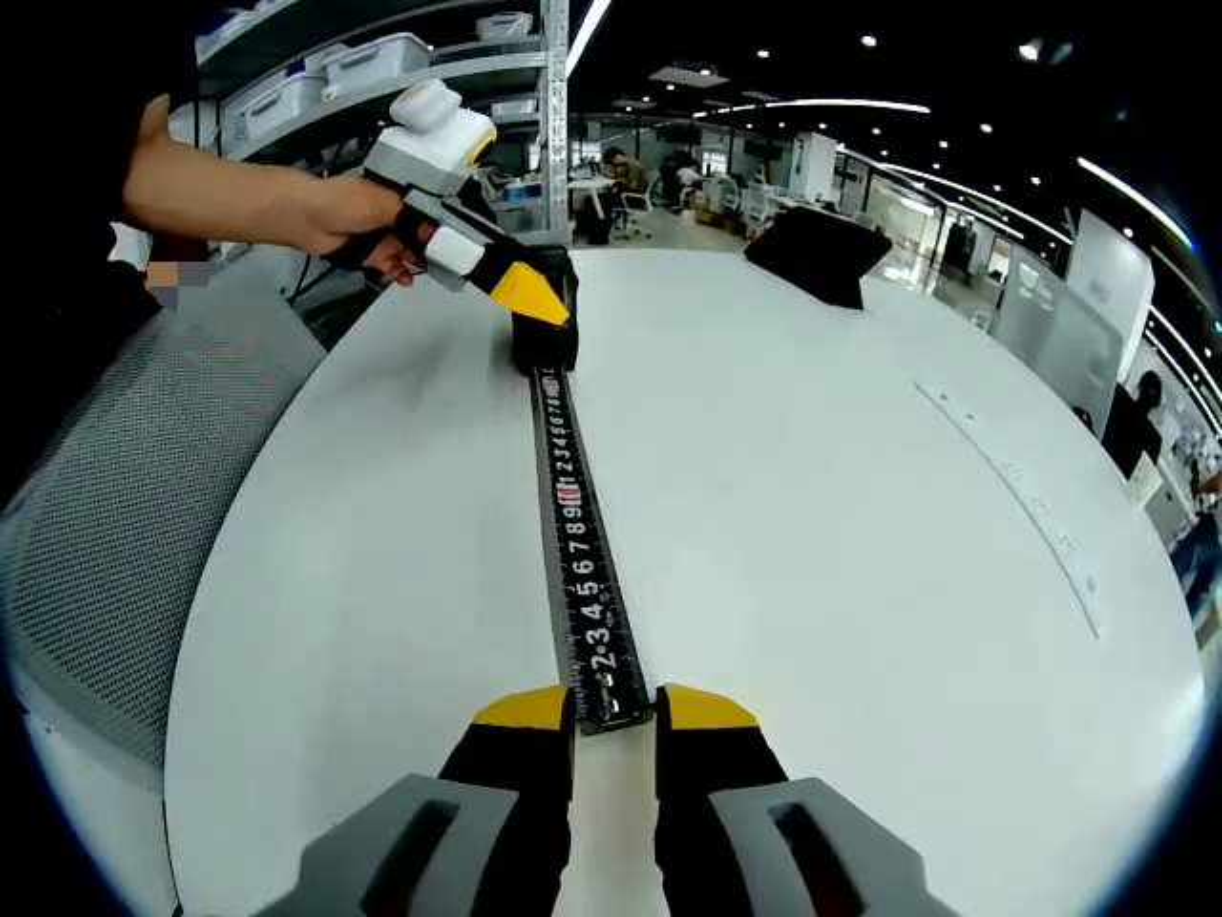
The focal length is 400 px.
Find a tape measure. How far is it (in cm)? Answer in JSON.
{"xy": [604, 667], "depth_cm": 11.9}
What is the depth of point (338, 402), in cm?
25.3
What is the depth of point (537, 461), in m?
0.206
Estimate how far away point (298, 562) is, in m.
0.155
